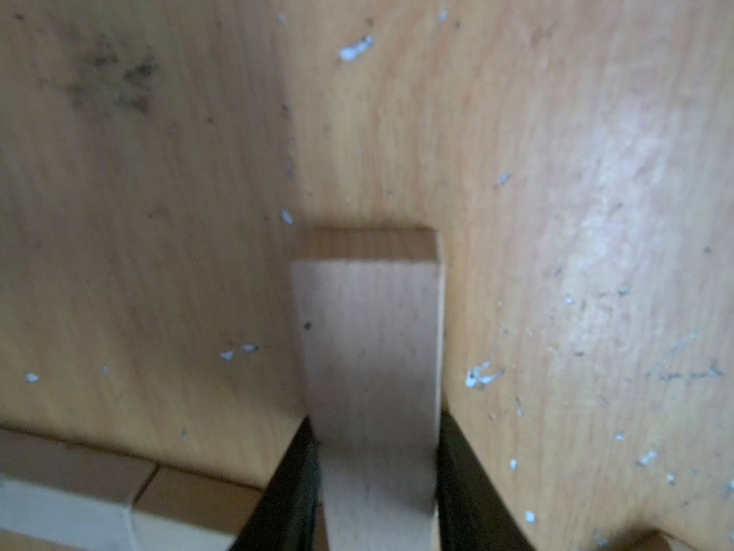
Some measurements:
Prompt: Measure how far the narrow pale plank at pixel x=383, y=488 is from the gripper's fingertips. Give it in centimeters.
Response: 1.3 centimeters

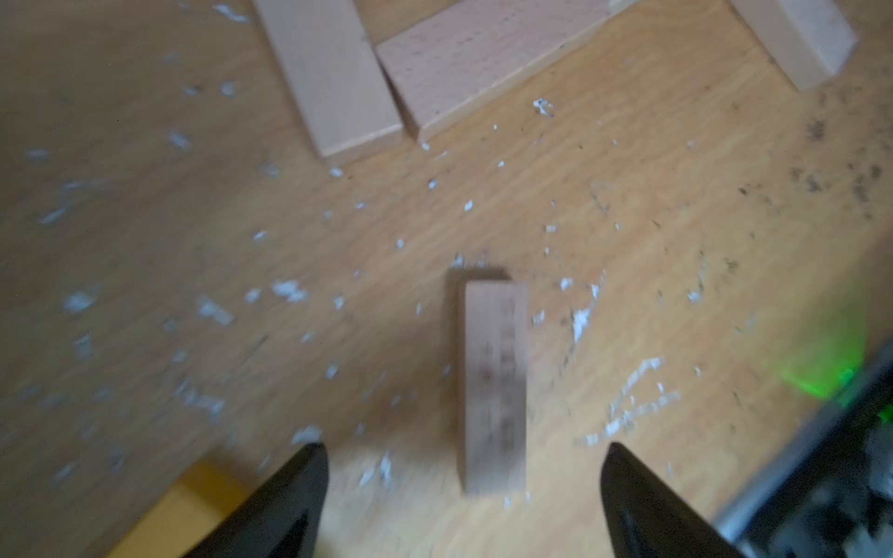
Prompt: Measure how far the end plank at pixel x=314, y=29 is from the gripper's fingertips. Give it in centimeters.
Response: 13.1 centimeters

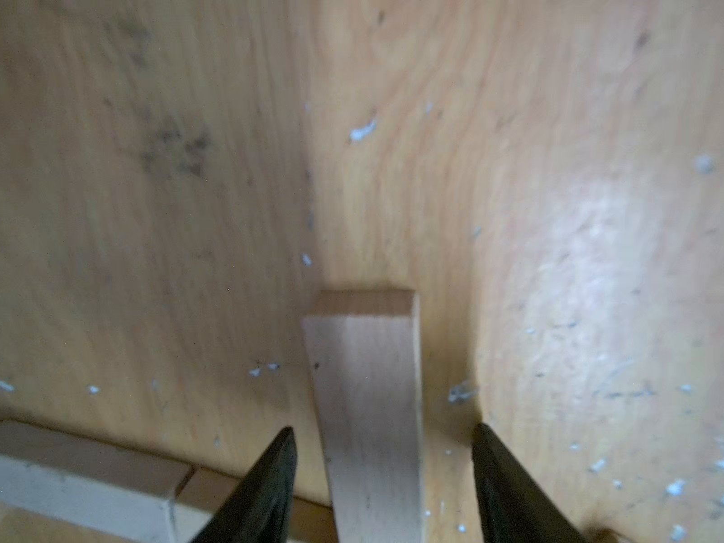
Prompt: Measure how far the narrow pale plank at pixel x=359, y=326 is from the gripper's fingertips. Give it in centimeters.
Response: 4.2 centimeters

